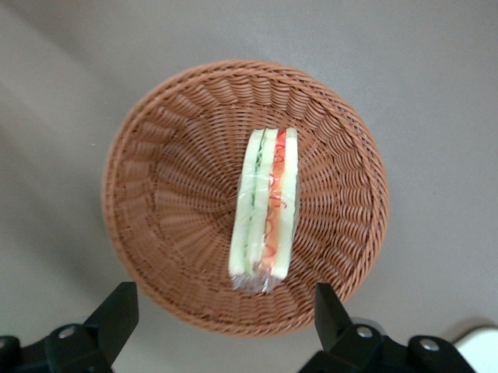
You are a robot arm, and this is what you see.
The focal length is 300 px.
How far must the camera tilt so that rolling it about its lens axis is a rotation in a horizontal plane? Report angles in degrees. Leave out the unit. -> 13
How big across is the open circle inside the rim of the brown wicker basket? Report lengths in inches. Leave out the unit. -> 10.8
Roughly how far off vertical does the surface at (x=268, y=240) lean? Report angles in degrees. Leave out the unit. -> 55
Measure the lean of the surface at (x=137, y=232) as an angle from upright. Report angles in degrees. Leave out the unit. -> 34
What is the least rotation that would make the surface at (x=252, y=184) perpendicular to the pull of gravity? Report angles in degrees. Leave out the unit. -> 44
